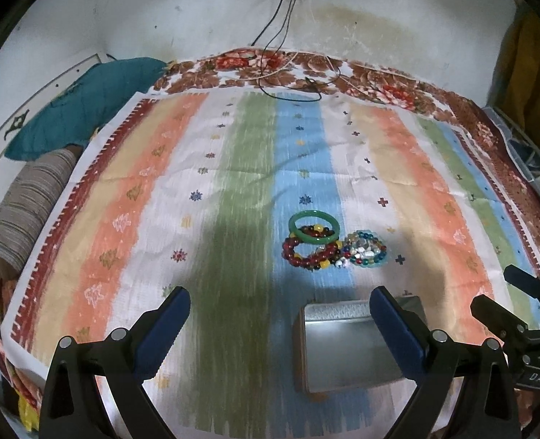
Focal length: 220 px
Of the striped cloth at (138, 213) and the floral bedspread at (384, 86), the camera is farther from the floral bedspread.
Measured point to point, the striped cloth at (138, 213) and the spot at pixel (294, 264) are 272 millimetres apart.
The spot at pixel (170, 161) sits 417 millimetres from the camera.
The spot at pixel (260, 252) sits 302 millimetres from the camera.
